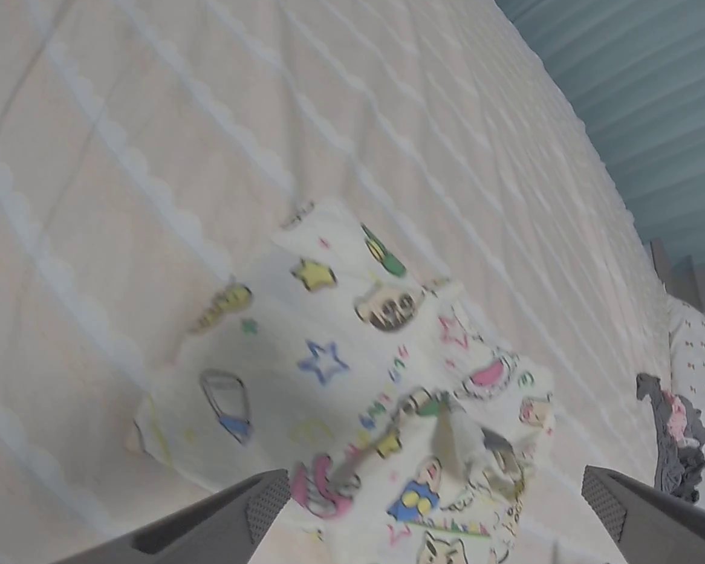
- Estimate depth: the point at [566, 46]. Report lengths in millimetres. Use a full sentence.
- The point at [566, 46] has a depth from the camera of 885 millimetres.
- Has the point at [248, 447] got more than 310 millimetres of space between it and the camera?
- Nope
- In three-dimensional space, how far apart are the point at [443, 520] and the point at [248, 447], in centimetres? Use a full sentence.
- The point at [443, 520] and the point at [248, 447] sit about 15.9 centimetres from each other.
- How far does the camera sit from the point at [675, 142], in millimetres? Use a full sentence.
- The point at [675, 142] sits 829 millimetres from the camera.
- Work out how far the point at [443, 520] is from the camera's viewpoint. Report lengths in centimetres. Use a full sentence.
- The point at [443, 520] sits 18.7 centimetres from the camera.
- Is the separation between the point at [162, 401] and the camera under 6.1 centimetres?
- Nope
